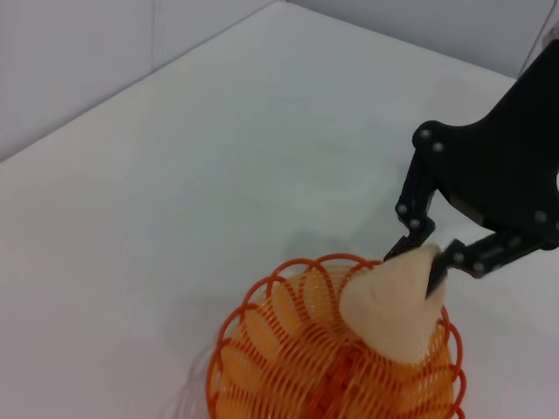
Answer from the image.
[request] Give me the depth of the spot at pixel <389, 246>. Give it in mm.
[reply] Roughly 455 mm from the viewpoint.
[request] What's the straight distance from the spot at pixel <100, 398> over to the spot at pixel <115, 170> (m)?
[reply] I'd say 0.22 m.
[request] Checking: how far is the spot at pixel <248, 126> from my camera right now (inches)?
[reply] That's 22 in.
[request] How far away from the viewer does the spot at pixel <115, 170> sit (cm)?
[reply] Approximately 47 cm.
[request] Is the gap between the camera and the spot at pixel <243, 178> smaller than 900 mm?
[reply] Yes.
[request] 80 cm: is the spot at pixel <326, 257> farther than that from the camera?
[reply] No.
